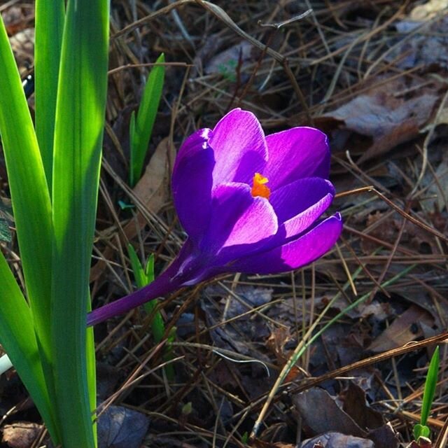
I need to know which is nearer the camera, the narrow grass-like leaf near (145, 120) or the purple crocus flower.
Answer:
The purple crocus flower, by the look of it.
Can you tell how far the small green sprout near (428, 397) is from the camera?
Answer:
That's 38.7 cm.
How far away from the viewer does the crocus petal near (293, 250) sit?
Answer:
That's 34.0 cm.
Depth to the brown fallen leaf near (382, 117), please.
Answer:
The depth is 61.3 cm.
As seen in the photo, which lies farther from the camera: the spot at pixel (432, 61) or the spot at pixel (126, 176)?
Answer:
The spot at pixel (432, 61) sits farther back.
